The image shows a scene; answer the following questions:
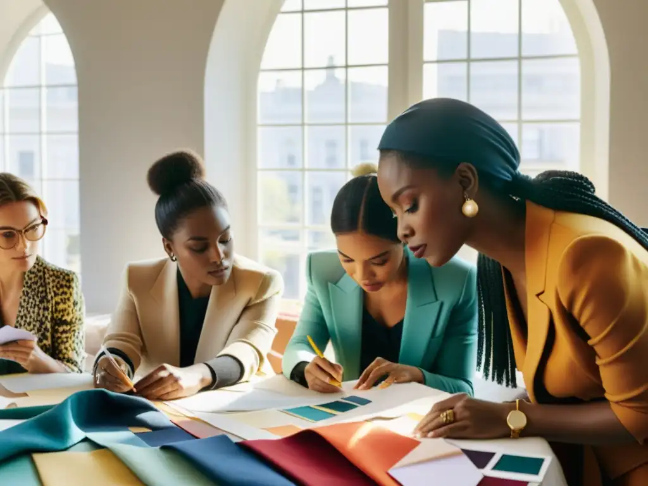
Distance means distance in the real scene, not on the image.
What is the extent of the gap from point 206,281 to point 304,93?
1988mm

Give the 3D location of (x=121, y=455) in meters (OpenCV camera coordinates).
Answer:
(-0.34, 0.36, 1.28)

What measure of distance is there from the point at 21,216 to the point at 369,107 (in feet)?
6.70

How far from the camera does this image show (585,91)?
341 centimetres

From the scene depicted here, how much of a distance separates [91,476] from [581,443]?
0.90 m

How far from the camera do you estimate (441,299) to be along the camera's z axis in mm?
2131

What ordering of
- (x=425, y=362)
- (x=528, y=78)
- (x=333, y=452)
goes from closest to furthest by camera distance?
(x=333, y=452), (x=425, y=362), (x=528, y=78)

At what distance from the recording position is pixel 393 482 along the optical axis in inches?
47.5

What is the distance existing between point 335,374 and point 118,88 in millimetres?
2640

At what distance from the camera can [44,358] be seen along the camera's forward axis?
2170 mm

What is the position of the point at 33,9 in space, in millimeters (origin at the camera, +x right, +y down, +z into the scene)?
(-1794, -1439, 4680)

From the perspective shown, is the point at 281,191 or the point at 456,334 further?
the point at 281,191

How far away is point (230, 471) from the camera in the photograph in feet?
3.90

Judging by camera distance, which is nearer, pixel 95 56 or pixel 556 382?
pixel 556 382

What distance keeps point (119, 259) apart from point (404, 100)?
170cm

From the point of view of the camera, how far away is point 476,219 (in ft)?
4.93

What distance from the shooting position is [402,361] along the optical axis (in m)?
2.14

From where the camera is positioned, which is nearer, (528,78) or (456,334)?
(456,334)

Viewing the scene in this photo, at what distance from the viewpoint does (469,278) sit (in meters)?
2.17

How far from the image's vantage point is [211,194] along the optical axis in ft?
7.39

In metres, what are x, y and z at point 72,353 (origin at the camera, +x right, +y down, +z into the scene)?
(-0.81, 0.35, 2.44)

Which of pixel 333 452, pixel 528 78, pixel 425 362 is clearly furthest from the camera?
pixel 528 78

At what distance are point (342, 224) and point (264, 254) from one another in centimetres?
215
